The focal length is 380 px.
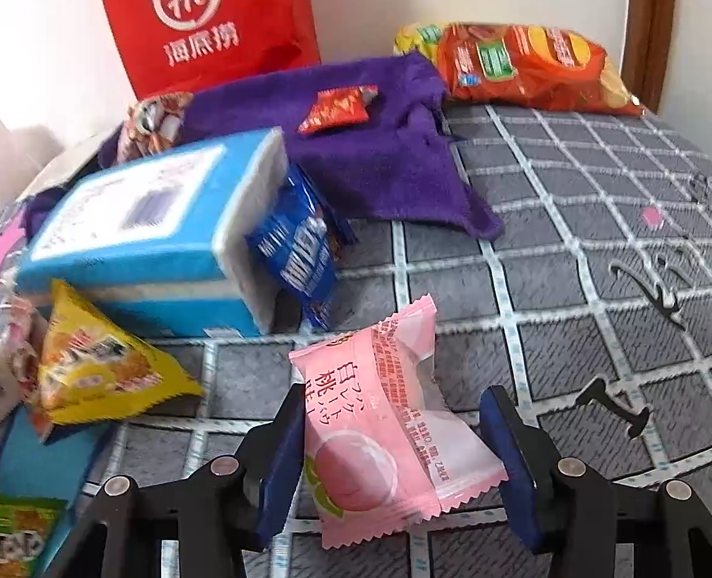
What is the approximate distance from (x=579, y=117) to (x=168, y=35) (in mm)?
437

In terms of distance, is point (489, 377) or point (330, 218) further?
point (330, 218)

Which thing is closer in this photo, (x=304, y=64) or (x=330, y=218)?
(x=330, y=218)

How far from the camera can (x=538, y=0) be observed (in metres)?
0.365

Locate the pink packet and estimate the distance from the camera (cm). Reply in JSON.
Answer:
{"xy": [385, 431], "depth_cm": 9.3}

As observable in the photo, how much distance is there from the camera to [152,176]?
0.164m

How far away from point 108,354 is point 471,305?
150 millimetres

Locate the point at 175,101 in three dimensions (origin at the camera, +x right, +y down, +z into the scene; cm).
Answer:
(-17.6, -17.6, 29.9)

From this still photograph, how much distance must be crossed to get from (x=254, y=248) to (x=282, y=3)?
329 mm

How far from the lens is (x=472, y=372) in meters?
0.134

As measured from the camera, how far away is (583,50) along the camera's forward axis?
258 mm

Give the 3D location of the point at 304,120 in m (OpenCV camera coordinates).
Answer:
(-0.048, -0.147, 0.307)

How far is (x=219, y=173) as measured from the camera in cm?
15.0

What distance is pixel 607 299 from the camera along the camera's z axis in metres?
0.141

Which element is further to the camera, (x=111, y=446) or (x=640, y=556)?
(x=111, y=446)

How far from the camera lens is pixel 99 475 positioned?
124 mm

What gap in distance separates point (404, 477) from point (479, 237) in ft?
0.412

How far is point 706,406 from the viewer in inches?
3.77
